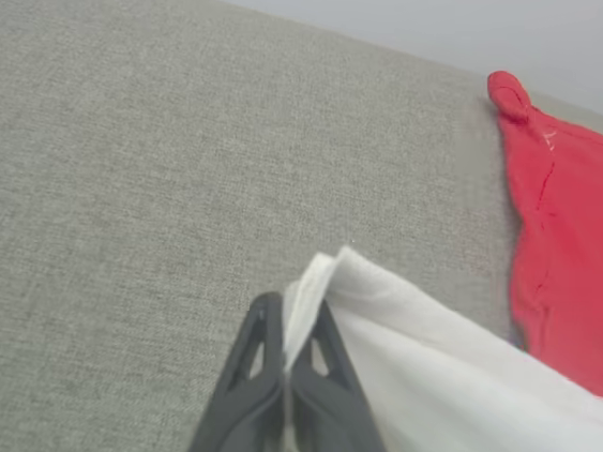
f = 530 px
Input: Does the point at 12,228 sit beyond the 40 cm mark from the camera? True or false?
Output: False.
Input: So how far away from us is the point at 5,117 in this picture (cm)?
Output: 23.2 cm.
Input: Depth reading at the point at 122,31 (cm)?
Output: 31.3 cm.
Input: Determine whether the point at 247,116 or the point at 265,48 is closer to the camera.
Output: The point at 247,116.
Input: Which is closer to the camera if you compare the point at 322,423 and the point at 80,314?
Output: The point at 322,423.
